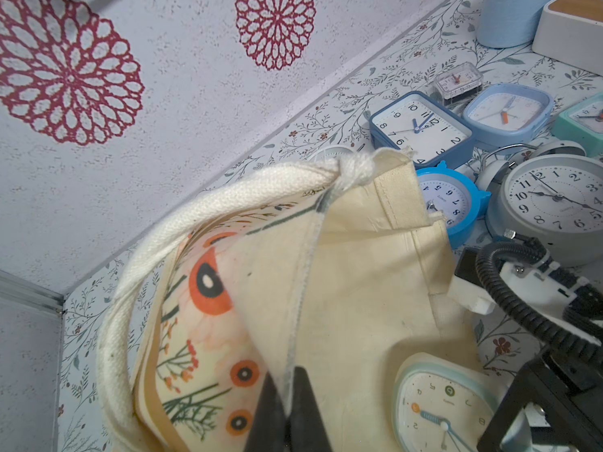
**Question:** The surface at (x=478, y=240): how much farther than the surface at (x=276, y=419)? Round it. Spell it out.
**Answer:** Twenty-eight centimetres.

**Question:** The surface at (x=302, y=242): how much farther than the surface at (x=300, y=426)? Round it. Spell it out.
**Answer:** Three centimetres.

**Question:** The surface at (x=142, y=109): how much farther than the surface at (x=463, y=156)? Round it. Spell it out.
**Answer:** Eight centimetres.

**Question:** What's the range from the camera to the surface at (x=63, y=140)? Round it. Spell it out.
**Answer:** Forty-four centimetres.

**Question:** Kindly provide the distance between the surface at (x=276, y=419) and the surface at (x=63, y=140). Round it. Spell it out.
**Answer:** Fifty-seven centimetres.

